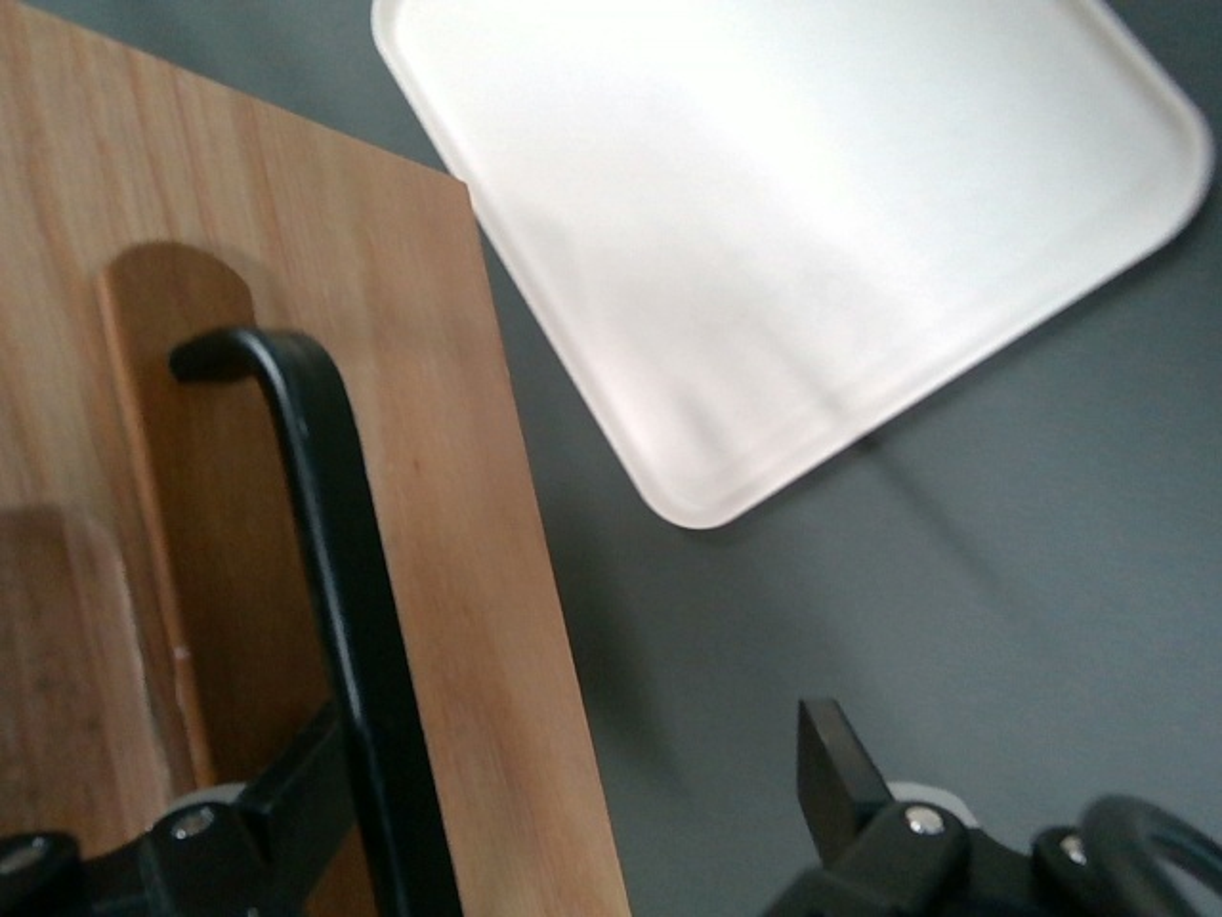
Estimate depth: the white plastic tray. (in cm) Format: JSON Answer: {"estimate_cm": 35.6}
